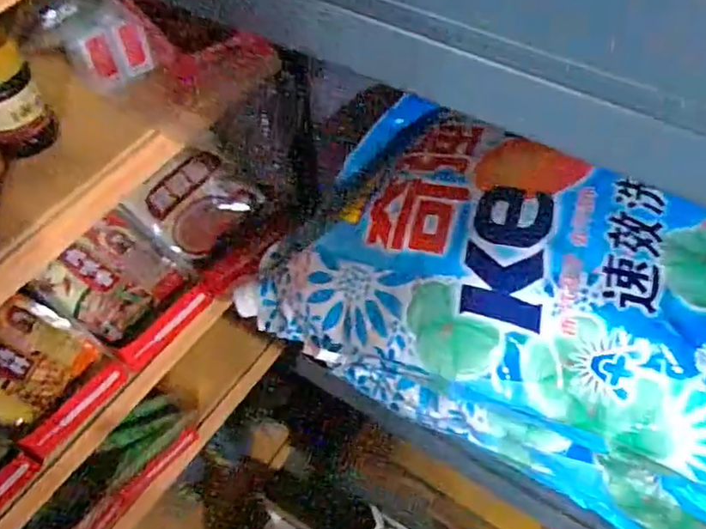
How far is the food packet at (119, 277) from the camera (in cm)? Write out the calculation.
Opposite edges: (63, 316), (149, 236)
True span ≈ 16.6 cm
Span in pixels = √((149 − 63)² + (316 − 236)²) = 117 px
Focal length ≈ 630 px
Distance from the camera = focal length × true span ÷ span in pixels = 630 × 16.6 ÷ 117 = 89.4 cm
